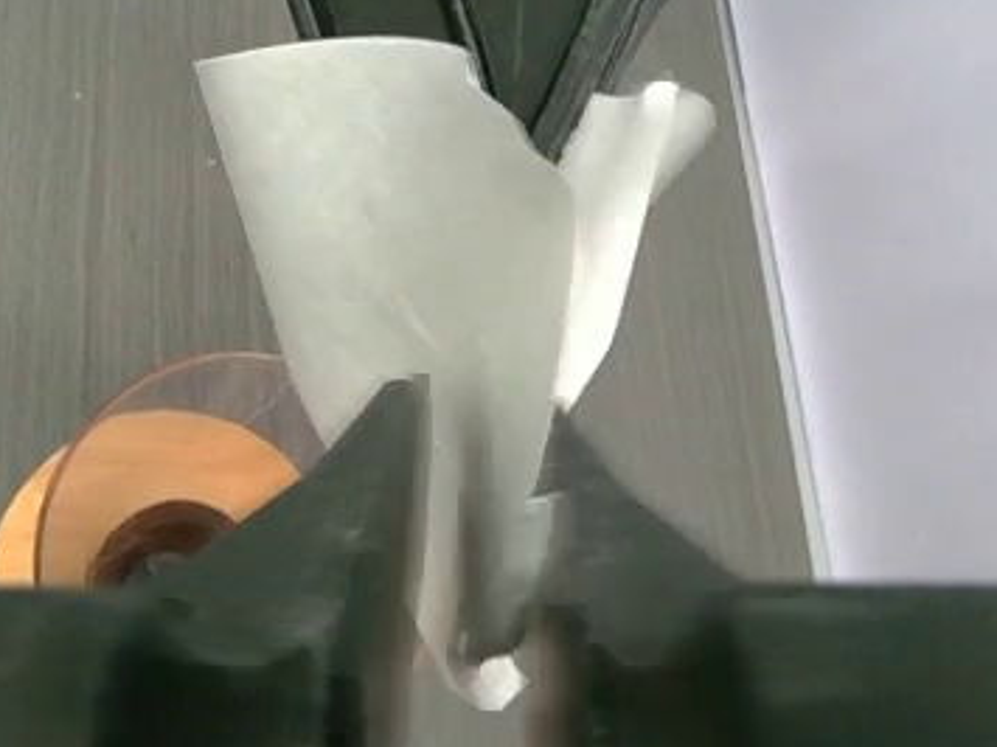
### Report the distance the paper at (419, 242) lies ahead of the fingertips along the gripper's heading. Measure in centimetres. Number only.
2.2

